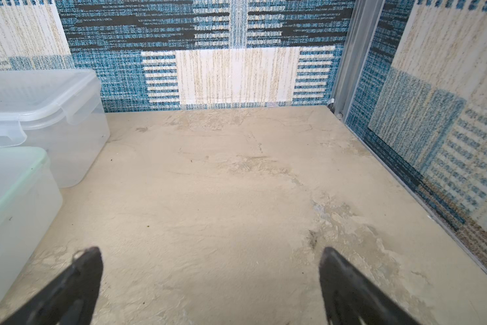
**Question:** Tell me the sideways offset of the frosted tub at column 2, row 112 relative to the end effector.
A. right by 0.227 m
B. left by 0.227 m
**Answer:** B

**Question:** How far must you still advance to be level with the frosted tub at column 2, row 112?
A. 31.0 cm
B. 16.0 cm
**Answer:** B

